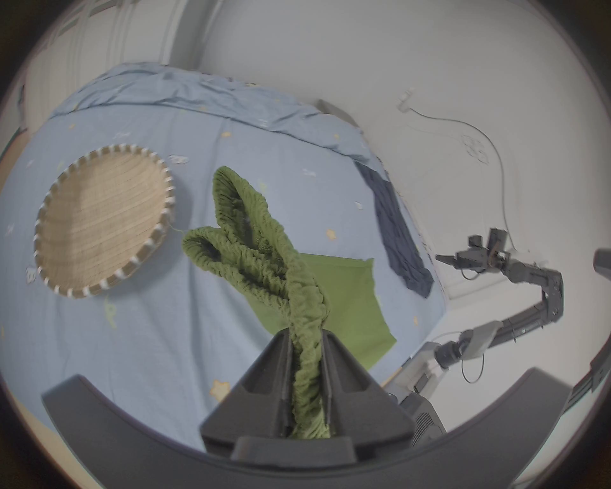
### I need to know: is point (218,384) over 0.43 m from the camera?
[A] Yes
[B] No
B

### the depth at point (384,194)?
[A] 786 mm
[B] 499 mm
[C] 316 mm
A

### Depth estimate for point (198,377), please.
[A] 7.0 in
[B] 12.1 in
A

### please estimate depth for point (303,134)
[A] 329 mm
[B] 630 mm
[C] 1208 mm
B

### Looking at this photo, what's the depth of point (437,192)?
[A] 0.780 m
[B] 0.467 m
A

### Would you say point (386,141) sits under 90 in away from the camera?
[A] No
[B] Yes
B

